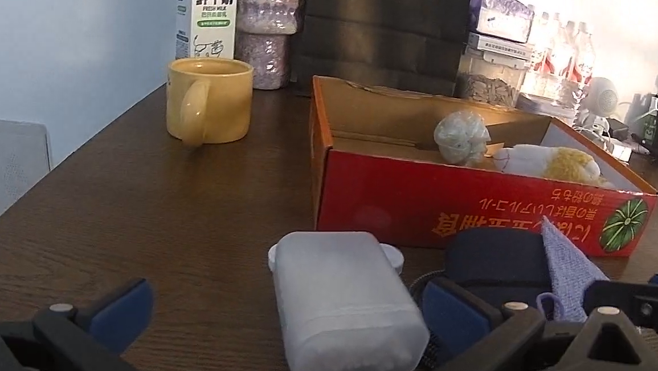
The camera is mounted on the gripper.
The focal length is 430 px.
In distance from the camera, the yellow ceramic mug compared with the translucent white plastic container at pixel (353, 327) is farther.
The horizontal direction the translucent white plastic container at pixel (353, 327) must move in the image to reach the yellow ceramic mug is left.
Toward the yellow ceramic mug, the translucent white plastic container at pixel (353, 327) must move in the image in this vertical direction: up.
